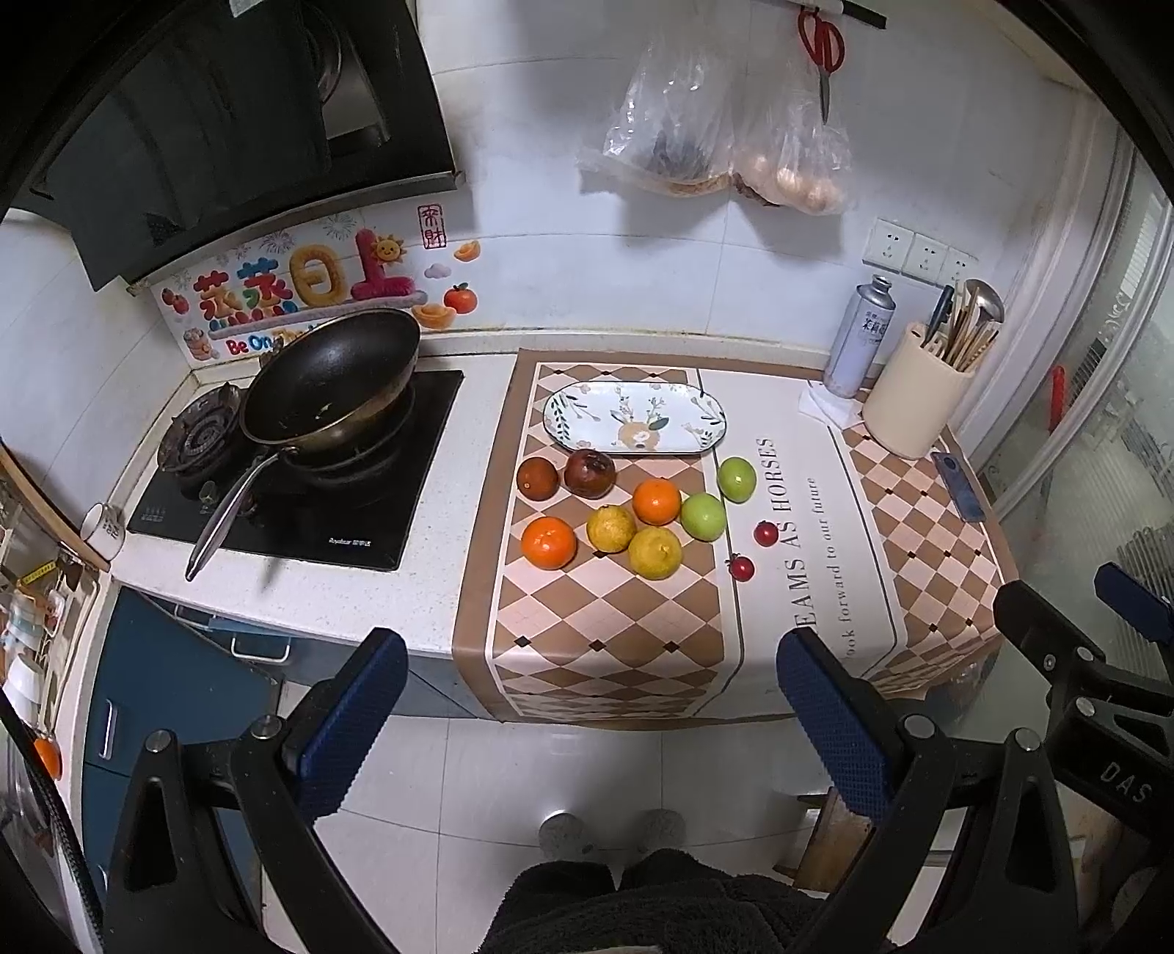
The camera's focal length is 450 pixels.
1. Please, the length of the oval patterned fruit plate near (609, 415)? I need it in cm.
28.1
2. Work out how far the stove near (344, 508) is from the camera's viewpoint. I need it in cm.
59.0
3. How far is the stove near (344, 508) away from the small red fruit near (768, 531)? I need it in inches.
23.3
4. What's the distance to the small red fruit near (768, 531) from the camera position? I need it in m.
0.554
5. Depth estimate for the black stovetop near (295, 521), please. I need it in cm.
57.4
